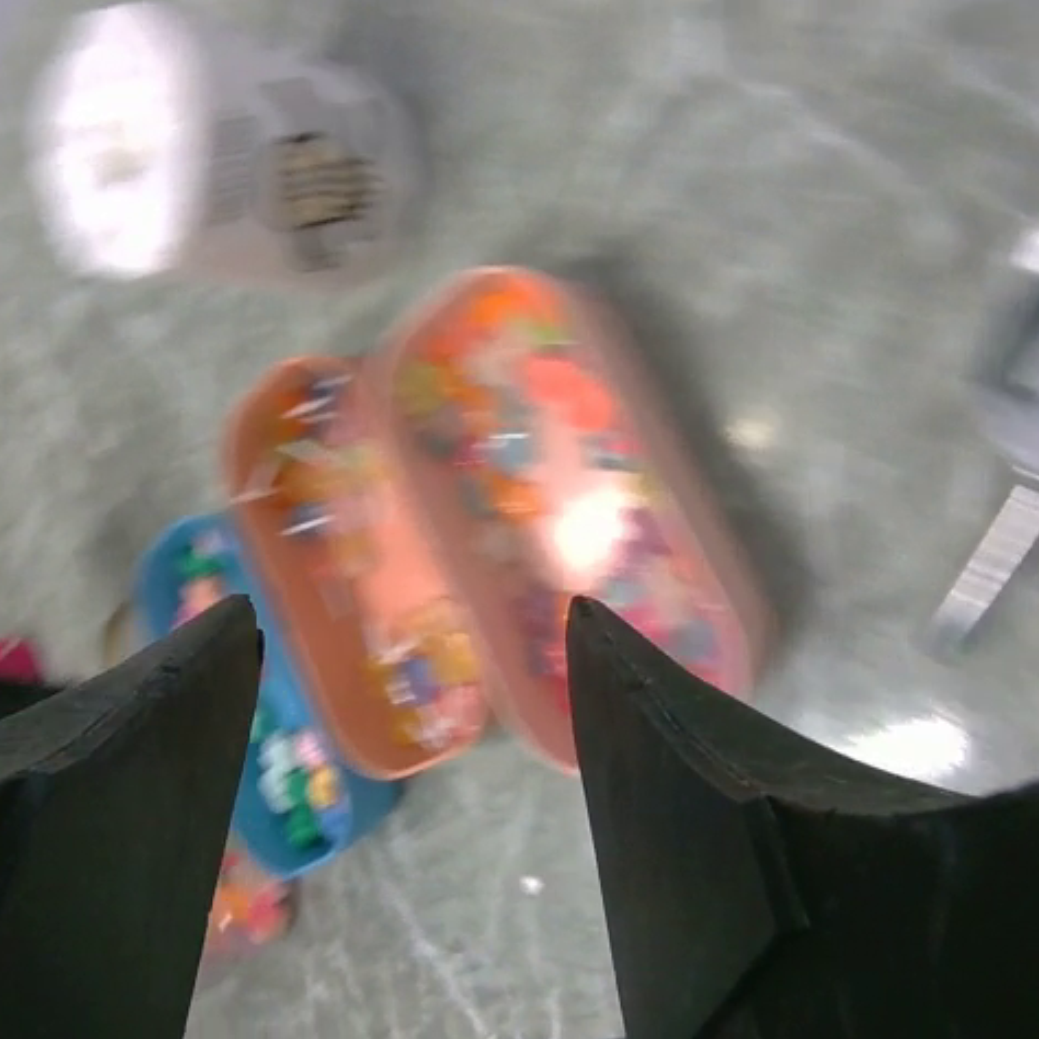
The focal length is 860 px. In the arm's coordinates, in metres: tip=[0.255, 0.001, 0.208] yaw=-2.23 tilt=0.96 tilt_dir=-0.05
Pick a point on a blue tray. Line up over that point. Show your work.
Blue tray: pixel (371, 798)
Where the gripper would land: (791, 503)
Offset right in the picture ≈ -0.179 m
Offset up in the picture ≈ -0.155 m
Picture right, in the arm's axes = (cos(yaw), sin(yaw)) = (cos(-2.23), sin(-2.23)) = (-0.612, -0.790)
Picture up, in the arm's axes = (-sin(yaw), cos(yaw)) = (0.790, -0.612)
Move = offset right * picture right + offset up * picture up = -0.179 * (-0.612, -0.790) + (-0.155) * (0.790, -0.612) = (-0.013, 0.236) m
Target = tip + move = (0.255, 0.001) + (-0.013, 0.236) = (0.242, 0.237) m
Distance to move = sqrt((-0.013)^2 + 0.236^2) = 0.236 m
Lined up to begin with (within 0.02 m)? 0.236 >= 0.02, so no
